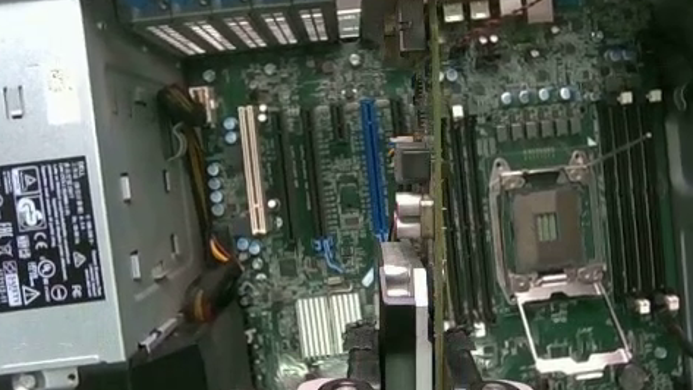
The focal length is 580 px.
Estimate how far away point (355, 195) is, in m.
0.400
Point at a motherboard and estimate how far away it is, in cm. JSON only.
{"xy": [550, 85], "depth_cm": 40.2}
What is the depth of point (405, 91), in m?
0.399
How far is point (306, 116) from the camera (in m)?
0.395
